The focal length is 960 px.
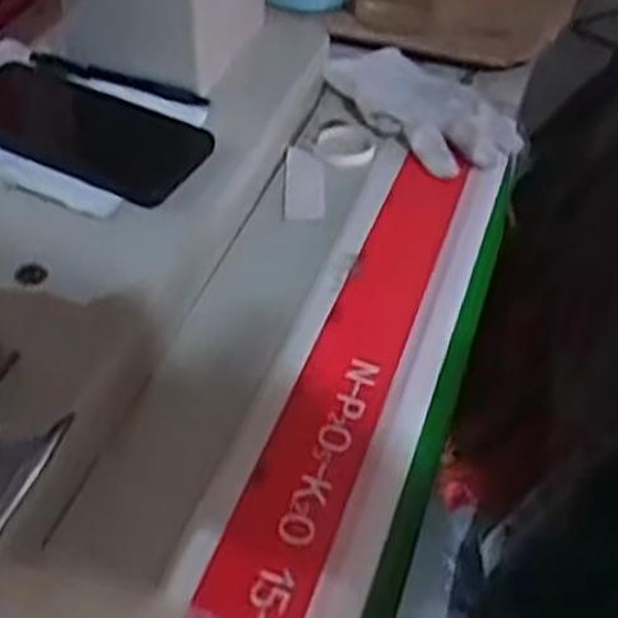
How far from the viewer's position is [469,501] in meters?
1.434

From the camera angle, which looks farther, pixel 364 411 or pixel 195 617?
pixel 364 411

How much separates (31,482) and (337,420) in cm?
17.1

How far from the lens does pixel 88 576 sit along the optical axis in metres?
0.419

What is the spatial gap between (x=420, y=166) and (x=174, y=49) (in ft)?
0.647

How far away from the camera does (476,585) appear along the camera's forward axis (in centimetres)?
130.8

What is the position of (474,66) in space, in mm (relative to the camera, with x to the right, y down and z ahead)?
(141, -207, 816)

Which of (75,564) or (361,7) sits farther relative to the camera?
(361,7)

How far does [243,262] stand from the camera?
23.45 inches

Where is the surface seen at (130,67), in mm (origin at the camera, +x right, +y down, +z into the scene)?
(-125, -169, 658)

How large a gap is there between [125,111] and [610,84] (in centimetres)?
64.6

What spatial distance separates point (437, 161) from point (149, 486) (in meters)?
0.367

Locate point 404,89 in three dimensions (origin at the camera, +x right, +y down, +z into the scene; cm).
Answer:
(7.6, -17.7, 76.8)

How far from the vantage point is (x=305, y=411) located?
525 millimetres

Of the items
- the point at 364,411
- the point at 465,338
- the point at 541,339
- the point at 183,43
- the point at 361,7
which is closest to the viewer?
the point at 364,411

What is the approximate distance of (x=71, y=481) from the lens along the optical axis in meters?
0.438

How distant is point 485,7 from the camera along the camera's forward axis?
81.6 cm

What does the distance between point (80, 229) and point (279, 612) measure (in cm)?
24.5

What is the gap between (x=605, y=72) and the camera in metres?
1.079

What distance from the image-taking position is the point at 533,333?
3.622 ft

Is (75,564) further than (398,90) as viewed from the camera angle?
No

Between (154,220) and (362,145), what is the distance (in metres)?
0.221

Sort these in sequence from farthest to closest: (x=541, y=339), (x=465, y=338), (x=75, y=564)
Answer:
(x=541, y=339)
(x=465, y=338)
(x=75, y=564)
